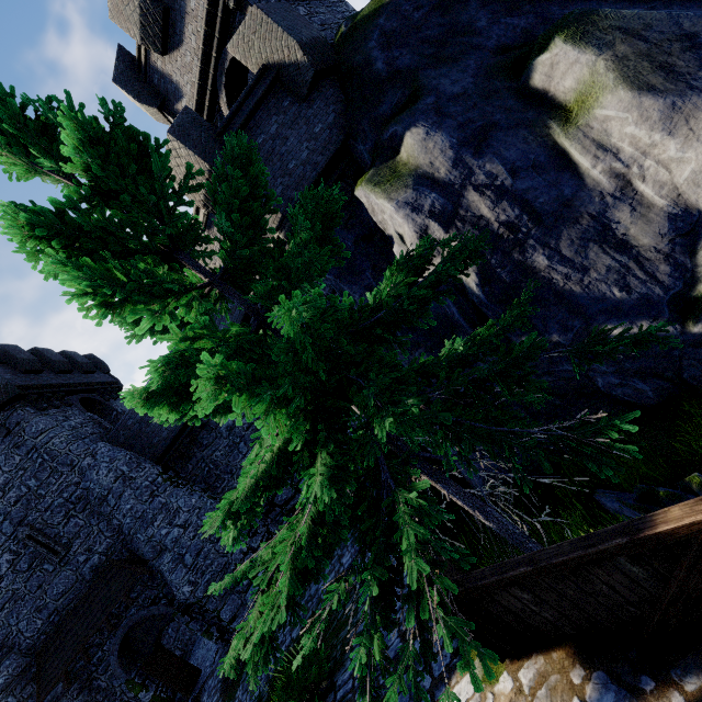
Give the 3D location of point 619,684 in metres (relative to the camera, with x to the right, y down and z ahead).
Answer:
(2.43, 3.03, 3.18)

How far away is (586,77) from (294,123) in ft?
20.3

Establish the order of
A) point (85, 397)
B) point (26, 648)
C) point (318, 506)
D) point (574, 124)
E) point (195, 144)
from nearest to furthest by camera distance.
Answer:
point (318, 506)
point (574, 124)
point (195, 144)
point (26, 648)
point (85, 397)

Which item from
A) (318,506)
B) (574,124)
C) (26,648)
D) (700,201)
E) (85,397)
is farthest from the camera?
(85,397)

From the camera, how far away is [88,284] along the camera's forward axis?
3629 millimetres

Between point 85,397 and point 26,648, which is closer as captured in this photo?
point 26,648

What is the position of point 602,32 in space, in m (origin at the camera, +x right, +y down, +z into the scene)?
(4.09, -5.18, 5.70)

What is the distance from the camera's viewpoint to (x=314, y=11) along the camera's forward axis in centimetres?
1114

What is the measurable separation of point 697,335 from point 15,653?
24.4 m

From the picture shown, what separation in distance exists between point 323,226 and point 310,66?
21.6 feet

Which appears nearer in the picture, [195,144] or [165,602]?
[195,144]

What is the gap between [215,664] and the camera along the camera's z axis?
15773 mm

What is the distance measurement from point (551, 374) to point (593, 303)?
5.56 ft

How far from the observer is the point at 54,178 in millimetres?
4773

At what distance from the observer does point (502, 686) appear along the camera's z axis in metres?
3.94

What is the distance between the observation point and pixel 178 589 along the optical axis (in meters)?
15.0

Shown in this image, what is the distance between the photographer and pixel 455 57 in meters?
7.48

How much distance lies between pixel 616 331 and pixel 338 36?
34.9 feet

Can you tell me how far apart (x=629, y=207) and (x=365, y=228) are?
5.51 meters

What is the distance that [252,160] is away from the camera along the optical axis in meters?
4.63

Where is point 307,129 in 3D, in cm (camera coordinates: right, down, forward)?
(-108, -553, 879)

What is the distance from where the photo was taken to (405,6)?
8453 mm
